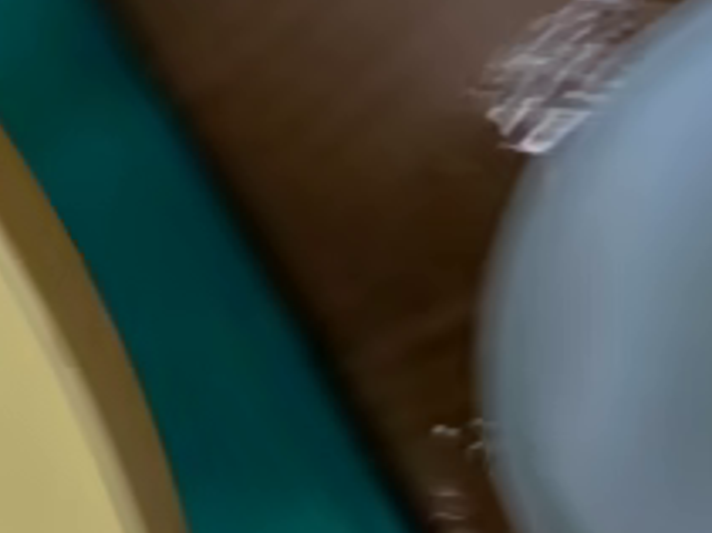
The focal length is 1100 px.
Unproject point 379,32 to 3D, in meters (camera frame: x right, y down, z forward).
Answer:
(0.005, -0.058, 0.279)

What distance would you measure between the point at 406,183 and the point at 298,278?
0.037 meters

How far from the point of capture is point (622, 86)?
0.264 metres

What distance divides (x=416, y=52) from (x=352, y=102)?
20 mm

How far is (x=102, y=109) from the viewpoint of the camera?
291mm

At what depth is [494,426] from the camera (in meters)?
0.270

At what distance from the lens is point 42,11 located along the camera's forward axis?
0.955ft

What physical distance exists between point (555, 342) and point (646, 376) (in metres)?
0.022

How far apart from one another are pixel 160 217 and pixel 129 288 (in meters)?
0.022

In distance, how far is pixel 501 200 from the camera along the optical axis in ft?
0.907

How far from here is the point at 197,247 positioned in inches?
11.41

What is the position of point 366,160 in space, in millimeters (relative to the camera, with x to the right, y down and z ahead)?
(2, -27, 283)

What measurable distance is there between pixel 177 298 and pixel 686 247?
0.127 meters

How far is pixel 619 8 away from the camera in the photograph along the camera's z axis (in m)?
0.267

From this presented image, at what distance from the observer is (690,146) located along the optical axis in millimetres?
263

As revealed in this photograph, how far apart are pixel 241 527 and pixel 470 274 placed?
0.094 m

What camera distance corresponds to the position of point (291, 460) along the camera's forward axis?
292 mm

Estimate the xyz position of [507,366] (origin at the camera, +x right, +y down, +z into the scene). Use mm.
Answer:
(35, 24, 269)
